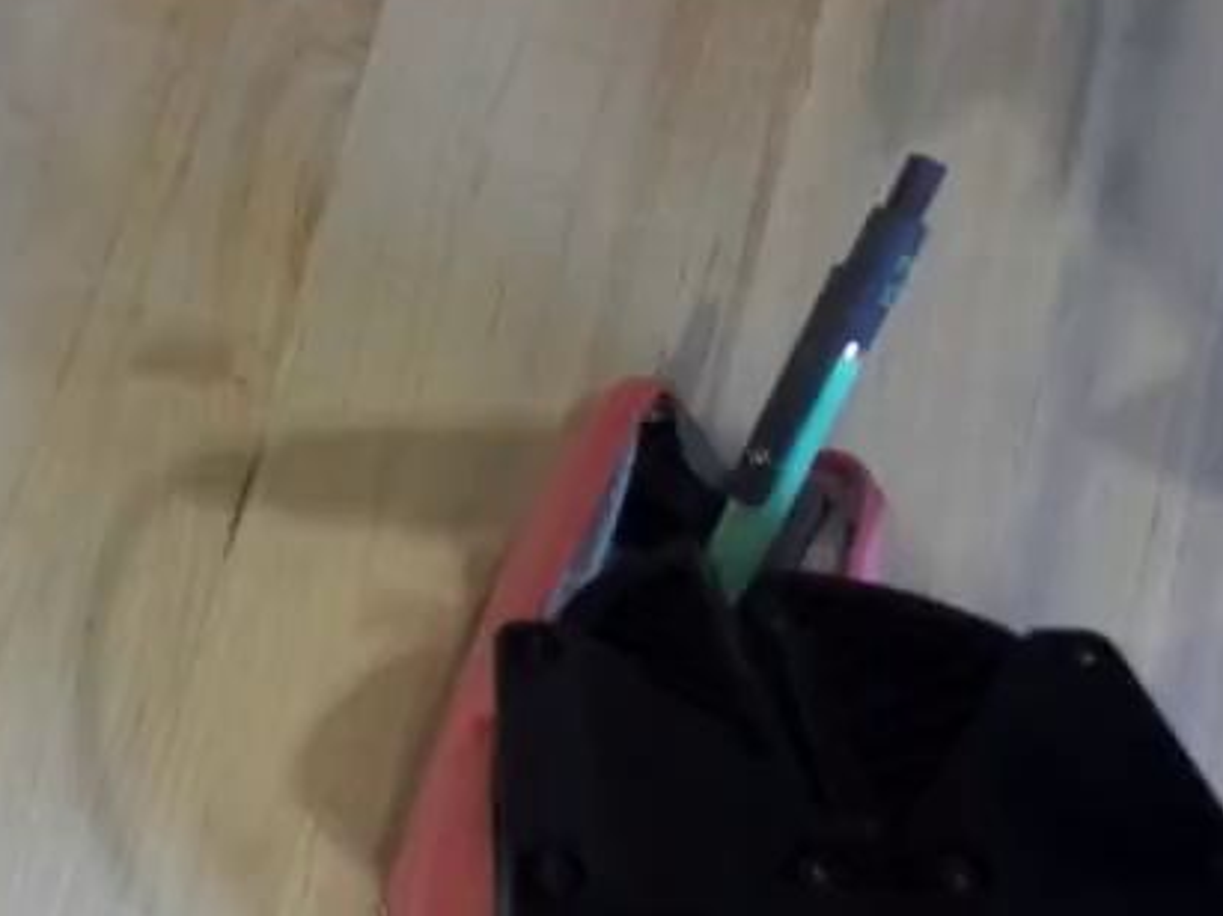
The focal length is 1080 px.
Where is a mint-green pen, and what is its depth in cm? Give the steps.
Position in the image: (816, 388)
Endpoints: (789, 357), (853, 389)
Span in pixels = √((853 - 789)² + (389 - 357)²) = 72 px
Real span ≈ 1.3 cm
Depth = focal length · real span / span in pixels = 1080 · 1.3 / 72 = 19.5 cm
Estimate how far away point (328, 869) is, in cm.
31.9
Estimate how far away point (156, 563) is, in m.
0.330
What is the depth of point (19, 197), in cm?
34.6
